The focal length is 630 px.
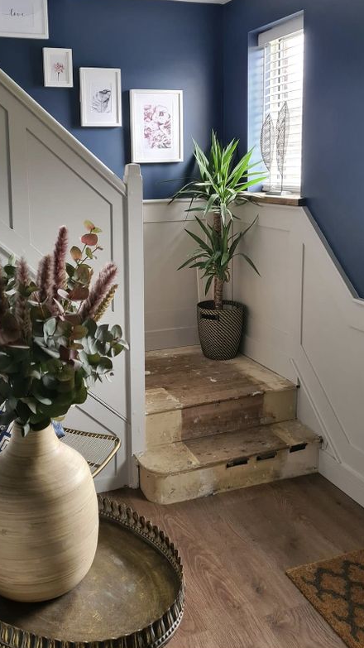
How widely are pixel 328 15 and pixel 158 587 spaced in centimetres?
282

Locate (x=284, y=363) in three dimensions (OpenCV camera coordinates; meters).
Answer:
(0.59, 0.22, 3.71)

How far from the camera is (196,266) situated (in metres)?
3.97

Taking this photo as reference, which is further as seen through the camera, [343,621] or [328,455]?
[328,455]

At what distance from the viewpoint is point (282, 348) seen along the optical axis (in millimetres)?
3722

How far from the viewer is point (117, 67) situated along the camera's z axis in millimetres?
3801

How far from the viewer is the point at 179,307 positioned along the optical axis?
433 cm

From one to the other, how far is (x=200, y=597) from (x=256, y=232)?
214cm

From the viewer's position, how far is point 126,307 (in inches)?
119

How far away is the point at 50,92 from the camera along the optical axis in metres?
3.67

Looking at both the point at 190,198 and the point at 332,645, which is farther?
the point at 190,198

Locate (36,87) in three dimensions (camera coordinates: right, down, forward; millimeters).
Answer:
(-881, -1434, 3631)

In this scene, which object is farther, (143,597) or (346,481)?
(346,481)

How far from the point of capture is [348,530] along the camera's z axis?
2.93 meters

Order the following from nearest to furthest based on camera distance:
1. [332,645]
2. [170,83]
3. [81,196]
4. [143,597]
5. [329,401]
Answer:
[143,597] < [332,645] < [81,196] < [329,401] < [170,83]

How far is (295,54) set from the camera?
345 centimetres

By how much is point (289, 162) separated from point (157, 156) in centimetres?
90

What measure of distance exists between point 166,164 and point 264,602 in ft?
8.70

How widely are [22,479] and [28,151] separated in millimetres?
2014

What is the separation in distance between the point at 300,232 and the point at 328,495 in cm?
133

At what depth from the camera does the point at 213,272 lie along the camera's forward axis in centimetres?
393

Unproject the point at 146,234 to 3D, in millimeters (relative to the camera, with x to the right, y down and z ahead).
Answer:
(-238, -591, 4104)

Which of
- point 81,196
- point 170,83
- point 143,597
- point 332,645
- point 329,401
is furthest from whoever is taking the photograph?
point 170,83
